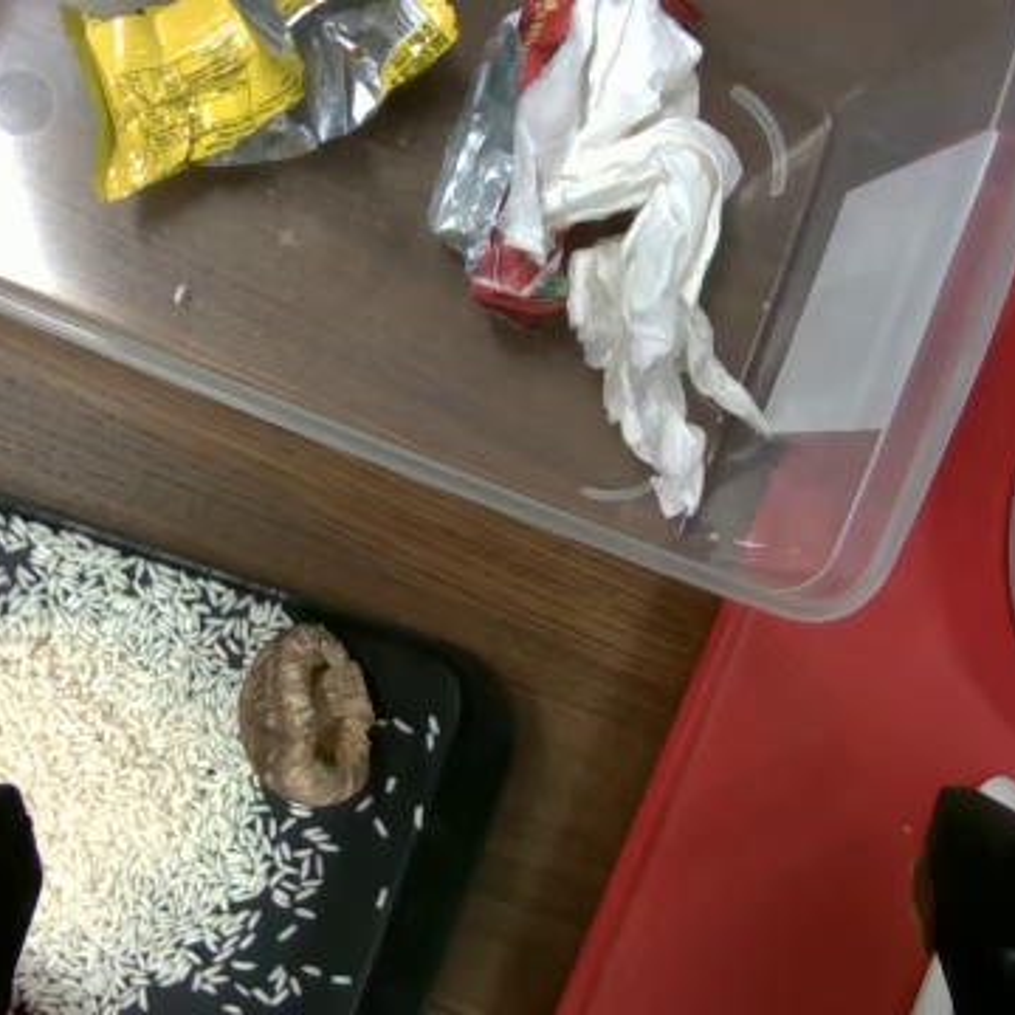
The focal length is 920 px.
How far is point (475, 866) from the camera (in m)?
0.290
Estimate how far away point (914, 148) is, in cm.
25.5
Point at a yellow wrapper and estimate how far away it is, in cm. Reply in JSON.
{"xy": [193, 80], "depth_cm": 25.1}
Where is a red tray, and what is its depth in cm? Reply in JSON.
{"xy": [852, 714], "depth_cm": 30.7}
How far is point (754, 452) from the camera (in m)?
0.280
